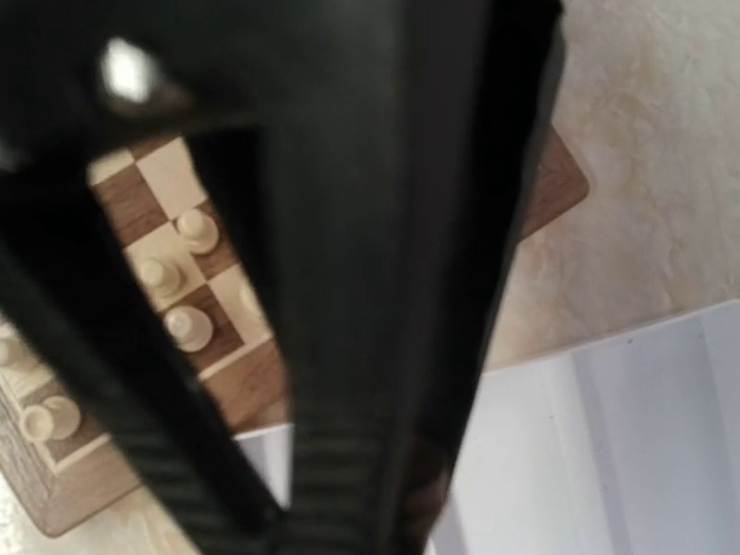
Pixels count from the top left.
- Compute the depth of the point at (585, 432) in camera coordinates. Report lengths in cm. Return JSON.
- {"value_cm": 29.2}
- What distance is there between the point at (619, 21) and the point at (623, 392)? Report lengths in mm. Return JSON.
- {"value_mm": 210}
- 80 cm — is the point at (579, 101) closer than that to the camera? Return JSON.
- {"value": true}
